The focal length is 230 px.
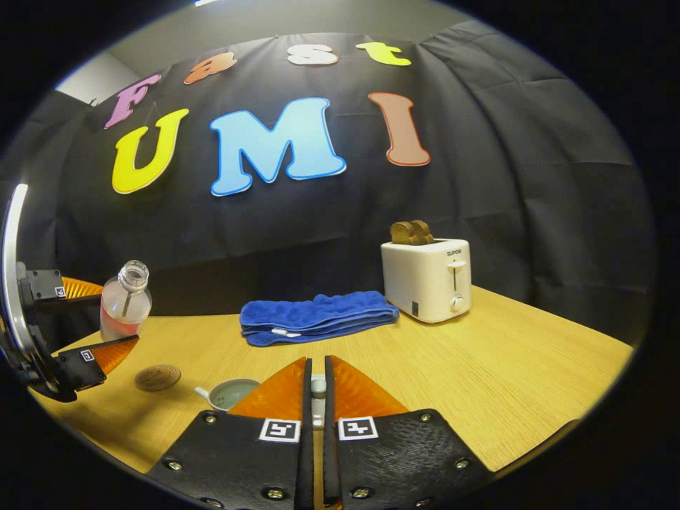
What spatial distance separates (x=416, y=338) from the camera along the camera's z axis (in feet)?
1.13

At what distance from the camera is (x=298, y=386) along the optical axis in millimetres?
97

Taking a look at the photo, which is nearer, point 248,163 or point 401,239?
point 401,239

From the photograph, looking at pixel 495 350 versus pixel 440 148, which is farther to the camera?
pixel 440 148

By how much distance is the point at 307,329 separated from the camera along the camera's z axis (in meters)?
0.40

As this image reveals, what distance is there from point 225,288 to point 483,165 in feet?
3.00

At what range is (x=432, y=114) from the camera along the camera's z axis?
65.3 centimetres

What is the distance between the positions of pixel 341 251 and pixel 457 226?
15.88 inches

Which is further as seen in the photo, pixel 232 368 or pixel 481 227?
pixel 481 227

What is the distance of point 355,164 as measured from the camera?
60.8 centimetres

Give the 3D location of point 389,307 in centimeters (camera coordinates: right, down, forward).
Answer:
(10.3, 12.0, 44.6)

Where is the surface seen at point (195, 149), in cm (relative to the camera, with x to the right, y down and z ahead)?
(-44.2, -38.8, 53.2)

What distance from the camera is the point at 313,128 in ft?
1.92

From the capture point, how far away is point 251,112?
1.835ft

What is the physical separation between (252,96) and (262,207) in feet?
1.60

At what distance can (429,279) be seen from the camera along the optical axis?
15.01 inches

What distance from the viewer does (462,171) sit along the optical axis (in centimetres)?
64.7

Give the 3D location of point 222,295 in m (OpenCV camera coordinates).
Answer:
(-0.333, 0.132, 0.575)

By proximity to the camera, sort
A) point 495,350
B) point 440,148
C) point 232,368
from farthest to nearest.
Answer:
1. point 440,148
2. point 232,368
3. point 495,350

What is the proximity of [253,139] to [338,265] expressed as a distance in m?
0.50

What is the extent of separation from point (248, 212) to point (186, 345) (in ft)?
1.36

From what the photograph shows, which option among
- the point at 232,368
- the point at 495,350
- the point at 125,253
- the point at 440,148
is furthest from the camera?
the point at 440,148

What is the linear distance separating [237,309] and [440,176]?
79.5 centimetres
